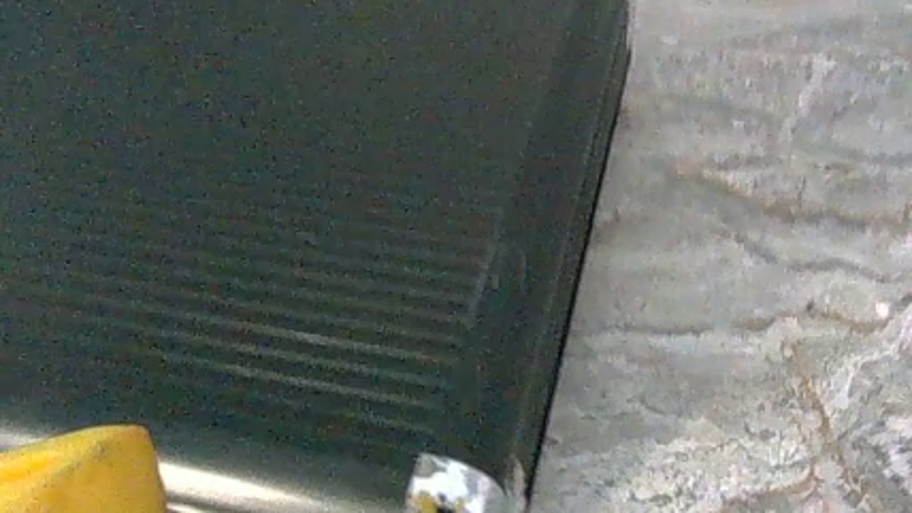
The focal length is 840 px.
- Robot, how far are your fingertips from the black case at column 239, row 211? A rough figure will do.
- around 135 millimetres
